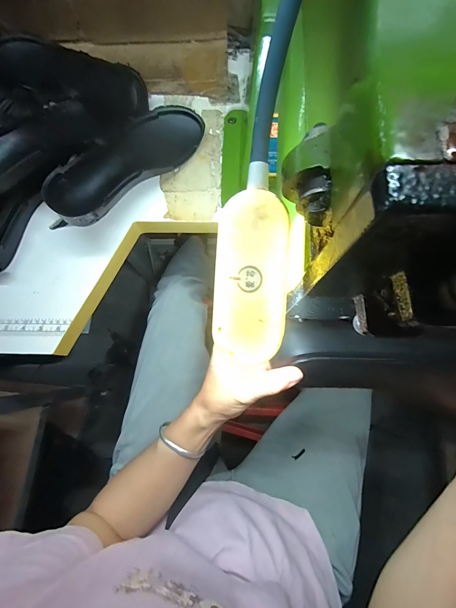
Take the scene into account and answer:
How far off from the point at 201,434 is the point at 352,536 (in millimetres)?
356

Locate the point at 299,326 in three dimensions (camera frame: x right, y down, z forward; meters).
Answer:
(0.063, 0.020, 0.253)

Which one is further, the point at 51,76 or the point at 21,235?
the point at 51,76

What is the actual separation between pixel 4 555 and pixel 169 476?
0.151 metres

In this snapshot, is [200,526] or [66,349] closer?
[200,526]

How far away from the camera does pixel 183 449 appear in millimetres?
320

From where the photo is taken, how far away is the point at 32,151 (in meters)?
0.409

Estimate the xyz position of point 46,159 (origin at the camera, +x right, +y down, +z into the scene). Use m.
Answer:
(-0.261, -0.208, 0.414)

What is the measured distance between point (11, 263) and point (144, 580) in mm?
440

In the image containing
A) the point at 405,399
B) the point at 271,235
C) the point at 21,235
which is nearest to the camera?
the point at 271,235

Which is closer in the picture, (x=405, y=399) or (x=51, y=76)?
(x=51, y=76)

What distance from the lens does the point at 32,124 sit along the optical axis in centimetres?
42.8

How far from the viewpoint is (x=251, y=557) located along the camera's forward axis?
353 mm

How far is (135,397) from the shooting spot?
0.493 metres

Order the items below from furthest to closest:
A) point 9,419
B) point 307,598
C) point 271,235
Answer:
point 9,419
point 307,598
point 271,235

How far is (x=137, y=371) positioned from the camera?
0.514 metres

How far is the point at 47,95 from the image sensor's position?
48.6 centimetres

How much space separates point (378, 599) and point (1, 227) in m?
0.677

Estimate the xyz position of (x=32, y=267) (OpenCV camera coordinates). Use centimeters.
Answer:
(-30.3, -5.7, 44.7)

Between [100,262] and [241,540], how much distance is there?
462 mm

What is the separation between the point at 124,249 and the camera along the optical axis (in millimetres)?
458

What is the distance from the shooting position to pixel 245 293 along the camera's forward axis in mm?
134

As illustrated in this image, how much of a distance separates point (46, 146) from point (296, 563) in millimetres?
669
